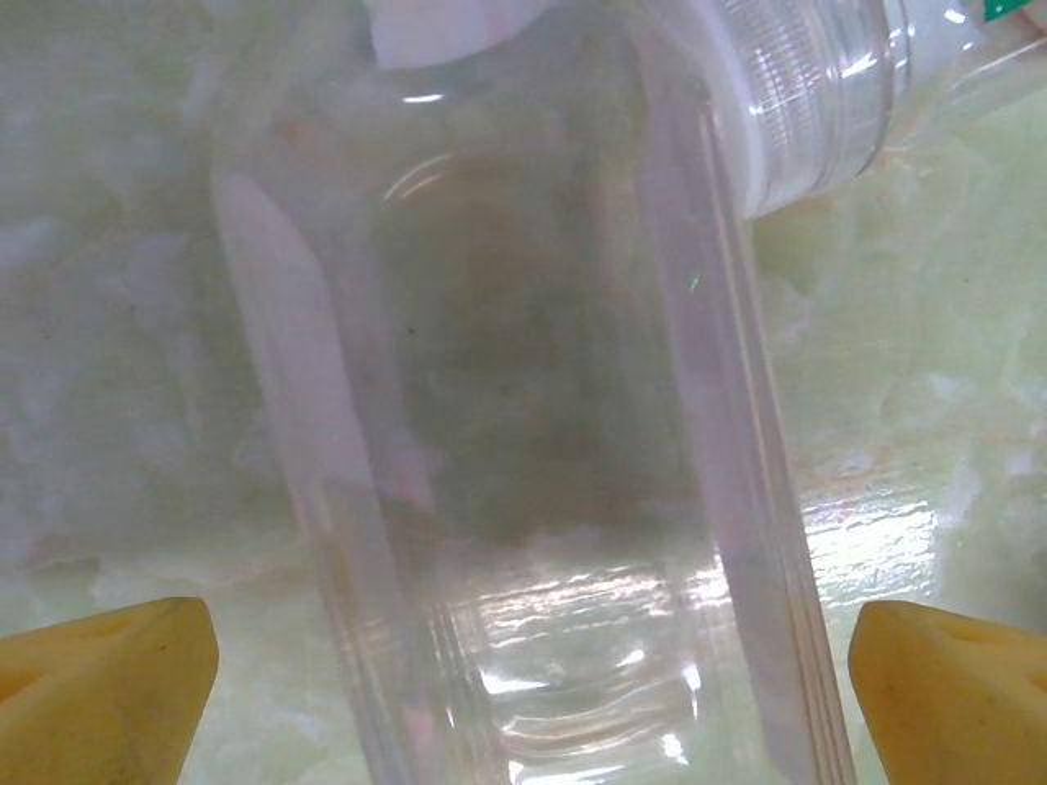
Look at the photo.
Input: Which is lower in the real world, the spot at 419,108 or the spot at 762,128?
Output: spot at 419,108
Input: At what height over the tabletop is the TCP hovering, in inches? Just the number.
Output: 1.4
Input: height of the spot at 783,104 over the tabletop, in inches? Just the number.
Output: 1.7
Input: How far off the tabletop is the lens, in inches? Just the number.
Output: 5.0
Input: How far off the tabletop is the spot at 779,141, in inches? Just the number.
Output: 1.6
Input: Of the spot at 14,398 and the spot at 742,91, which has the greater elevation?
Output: spot at 742,91
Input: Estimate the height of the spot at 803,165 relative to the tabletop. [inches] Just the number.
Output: 1.5
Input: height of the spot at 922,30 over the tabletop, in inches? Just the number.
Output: 1.7
